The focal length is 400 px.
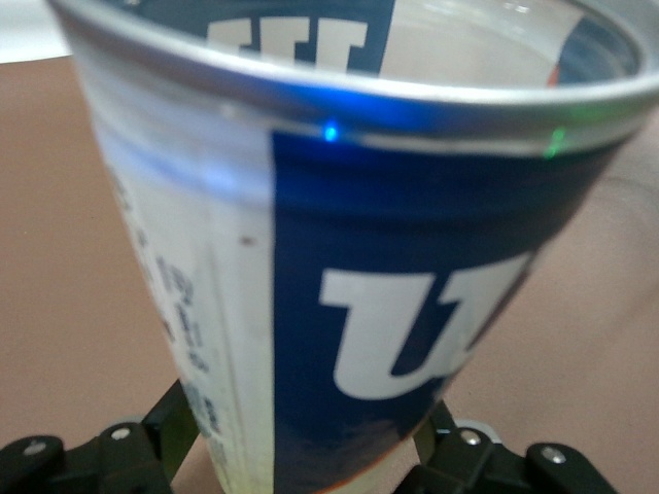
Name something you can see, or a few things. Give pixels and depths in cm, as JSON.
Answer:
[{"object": "can", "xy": [359, 256], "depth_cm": 5.1}]

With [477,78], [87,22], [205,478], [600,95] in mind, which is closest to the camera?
[87,22]

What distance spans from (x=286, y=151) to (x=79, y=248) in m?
0.273

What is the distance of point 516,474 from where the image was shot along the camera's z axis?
0.331ft

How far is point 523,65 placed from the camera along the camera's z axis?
108 millimetres

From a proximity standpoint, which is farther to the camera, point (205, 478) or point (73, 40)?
point (205, 478)

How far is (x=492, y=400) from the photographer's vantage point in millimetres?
238

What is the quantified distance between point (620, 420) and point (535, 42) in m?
0.241

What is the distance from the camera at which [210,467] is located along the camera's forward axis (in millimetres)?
190

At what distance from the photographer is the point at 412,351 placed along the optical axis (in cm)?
6.1

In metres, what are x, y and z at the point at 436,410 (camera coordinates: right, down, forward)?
(0.032, 0.050, 0.124)

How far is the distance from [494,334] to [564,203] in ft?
0.557

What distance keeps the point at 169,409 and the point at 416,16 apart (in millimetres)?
148

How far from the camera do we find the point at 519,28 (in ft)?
0.366

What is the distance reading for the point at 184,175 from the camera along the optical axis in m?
0.052

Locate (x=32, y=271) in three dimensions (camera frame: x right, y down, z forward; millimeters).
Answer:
(-189, 12, 249)

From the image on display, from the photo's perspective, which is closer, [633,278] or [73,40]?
[73,40]

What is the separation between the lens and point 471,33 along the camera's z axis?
133mm
